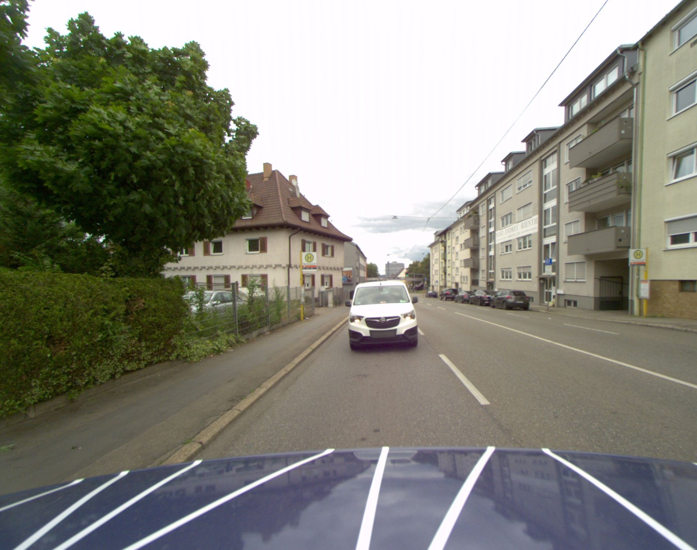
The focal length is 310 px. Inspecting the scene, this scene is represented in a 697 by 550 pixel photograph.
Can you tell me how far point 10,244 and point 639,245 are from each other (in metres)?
22.0

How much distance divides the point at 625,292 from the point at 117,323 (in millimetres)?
23393

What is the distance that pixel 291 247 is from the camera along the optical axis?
2512 cm

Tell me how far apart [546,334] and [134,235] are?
37.3ft

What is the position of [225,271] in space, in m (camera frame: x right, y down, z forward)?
(-9.95, -0.19, 27.50)

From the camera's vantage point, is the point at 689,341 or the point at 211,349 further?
the point at 689,341

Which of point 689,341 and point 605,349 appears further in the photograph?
point 689,341

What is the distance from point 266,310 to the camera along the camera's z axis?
441 inches

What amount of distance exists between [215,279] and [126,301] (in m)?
24.1

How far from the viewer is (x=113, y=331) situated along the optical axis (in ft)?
16.0

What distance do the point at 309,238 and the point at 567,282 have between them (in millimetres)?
20257

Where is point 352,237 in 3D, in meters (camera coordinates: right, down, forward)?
(0.66, -3.90, 33.42)

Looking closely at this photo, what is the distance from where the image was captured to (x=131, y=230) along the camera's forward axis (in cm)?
534

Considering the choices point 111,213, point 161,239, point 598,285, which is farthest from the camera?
point 598,285

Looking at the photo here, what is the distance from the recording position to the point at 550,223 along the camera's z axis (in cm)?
2342

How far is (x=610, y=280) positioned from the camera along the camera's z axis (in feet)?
55.8

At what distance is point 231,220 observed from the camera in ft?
22.0

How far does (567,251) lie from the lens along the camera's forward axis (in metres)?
20.1

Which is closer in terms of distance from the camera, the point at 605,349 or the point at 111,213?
the point at 111,213

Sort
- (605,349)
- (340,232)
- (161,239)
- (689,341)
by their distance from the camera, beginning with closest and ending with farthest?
1. (161,239)
2. (605,349)
3. (689,341)
4. (340,232)

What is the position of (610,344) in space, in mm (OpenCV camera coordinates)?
(7590, 1980, 8024)

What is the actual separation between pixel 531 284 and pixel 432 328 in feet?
59.0

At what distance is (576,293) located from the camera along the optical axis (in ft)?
62.2
